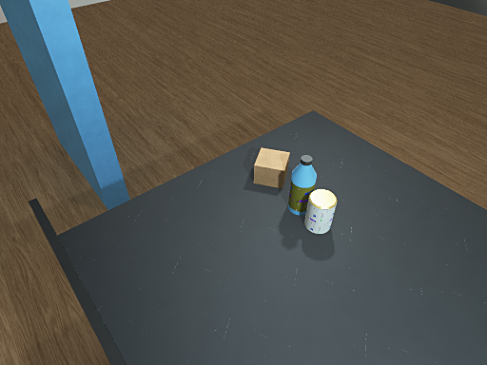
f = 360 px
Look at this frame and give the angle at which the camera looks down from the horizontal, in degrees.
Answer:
43°
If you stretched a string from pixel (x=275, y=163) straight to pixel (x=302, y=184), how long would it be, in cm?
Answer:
16 centimeters
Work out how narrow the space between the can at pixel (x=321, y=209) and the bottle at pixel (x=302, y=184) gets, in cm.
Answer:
1 centimeter
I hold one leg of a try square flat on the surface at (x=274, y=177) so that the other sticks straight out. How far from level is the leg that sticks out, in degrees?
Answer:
0°
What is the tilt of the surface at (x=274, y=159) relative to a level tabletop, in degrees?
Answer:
0°
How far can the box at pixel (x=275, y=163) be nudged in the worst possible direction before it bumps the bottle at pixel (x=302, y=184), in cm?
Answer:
5 centimeters
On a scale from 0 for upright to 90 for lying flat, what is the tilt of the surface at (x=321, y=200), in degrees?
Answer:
90°
